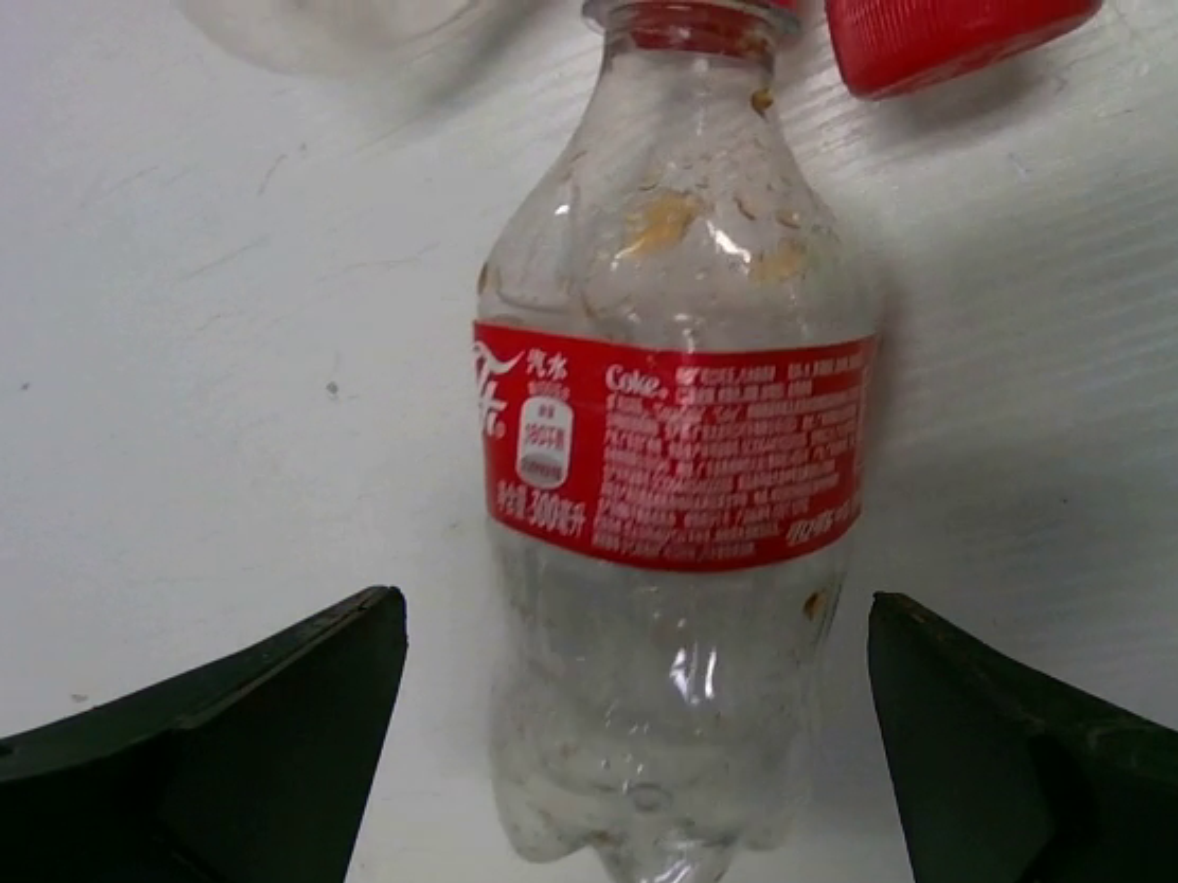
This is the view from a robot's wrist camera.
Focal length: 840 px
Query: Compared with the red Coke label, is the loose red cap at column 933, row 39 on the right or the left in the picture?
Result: right
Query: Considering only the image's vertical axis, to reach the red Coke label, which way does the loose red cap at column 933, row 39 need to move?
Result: down
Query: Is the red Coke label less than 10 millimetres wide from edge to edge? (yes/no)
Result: No.
